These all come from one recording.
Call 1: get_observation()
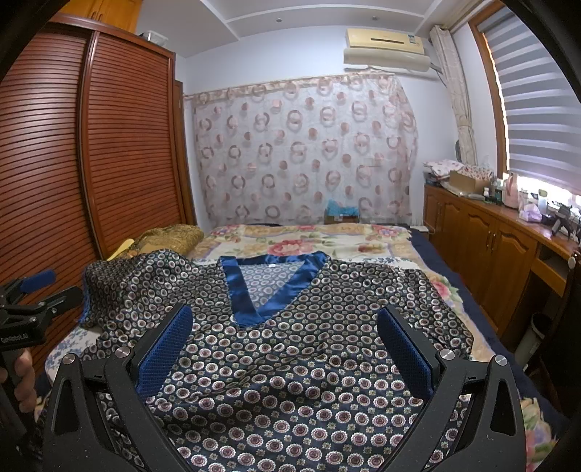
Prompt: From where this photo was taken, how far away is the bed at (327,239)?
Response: Roughly 4ft.

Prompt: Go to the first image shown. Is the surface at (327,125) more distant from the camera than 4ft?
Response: yes

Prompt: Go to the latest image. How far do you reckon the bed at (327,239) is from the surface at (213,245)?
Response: I get 2ft.

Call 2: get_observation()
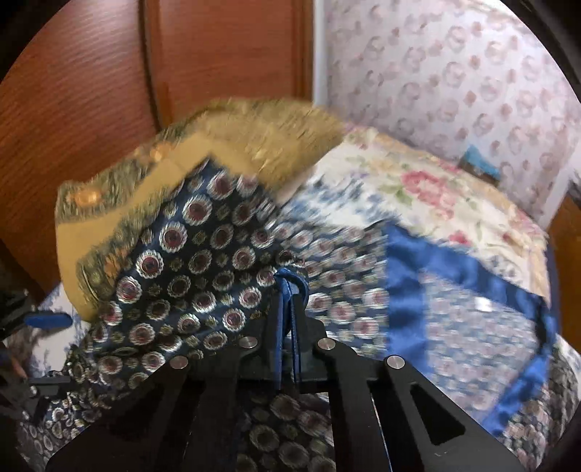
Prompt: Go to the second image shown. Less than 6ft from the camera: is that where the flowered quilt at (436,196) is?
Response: yes

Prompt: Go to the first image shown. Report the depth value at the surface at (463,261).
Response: Depth: 4ft.

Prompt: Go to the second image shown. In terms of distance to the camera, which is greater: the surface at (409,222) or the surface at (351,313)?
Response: The surface at (409,222) sits farther back.

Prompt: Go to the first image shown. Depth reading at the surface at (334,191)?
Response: Roughly 7ft from the viewpoint.

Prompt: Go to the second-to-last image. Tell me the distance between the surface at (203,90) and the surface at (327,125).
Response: 5ft or so.

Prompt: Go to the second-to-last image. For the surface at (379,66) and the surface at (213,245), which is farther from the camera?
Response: It's the surface at (379,66).

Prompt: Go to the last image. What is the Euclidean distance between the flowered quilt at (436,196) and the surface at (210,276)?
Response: Just about 3ft.

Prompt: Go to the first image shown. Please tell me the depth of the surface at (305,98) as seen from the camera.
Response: It's roughly 6ft from the lens.

